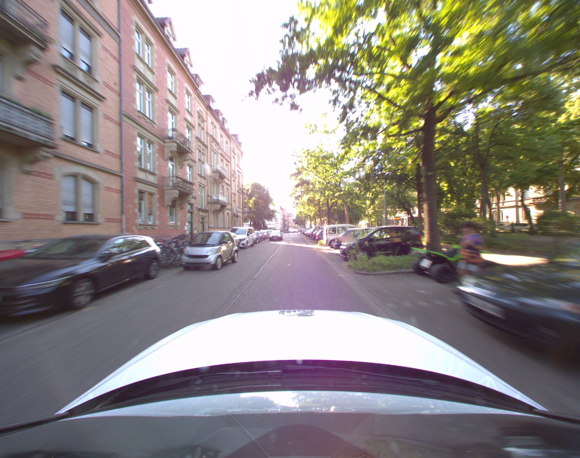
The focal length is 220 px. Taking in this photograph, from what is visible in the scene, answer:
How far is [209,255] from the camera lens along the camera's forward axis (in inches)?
331

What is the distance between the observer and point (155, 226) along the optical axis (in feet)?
51.4

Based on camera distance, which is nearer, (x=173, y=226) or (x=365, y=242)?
(x=365, y=242)

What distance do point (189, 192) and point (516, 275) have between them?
66.0ft

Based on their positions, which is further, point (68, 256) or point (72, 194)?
point (72, 194)

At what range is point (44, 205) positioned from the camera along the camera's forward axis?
8937mm

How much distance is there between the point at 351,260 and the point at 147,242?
7157 mm

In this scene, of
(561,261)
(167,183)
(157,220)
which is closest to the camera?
(561,261)

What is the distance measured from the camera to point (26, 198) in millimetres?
8318

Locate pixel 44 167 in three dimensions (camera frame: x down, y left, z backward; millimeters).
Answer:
(-2441, 9856, -8949)

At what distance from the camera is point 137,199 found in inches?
553

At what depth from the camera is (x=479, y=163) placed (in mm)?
13377

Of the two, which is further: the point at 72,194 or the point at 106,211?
the point at 106,211

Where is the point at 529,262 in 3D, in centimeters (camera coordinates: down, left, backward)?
(50, -367, -329)

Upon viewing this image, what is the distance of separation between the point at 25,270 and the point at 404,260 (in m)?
9.51

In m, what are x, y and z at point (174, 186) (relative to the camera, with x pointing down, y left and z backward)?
(-3.54, 9.78, -18.67)

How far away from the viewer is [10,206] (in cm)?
788

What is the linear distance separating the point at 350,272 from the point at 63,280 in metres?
7.17

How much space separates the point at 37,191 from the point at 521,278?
559 inches

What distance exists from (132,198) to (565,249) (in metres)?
17.5

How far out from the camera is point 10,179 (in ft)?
26.0

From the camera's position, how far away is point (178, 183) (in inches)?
678

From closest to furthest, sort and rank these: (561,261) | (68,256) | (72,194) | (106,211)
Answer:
(561,261), (68,256), (72,194), (106,211)
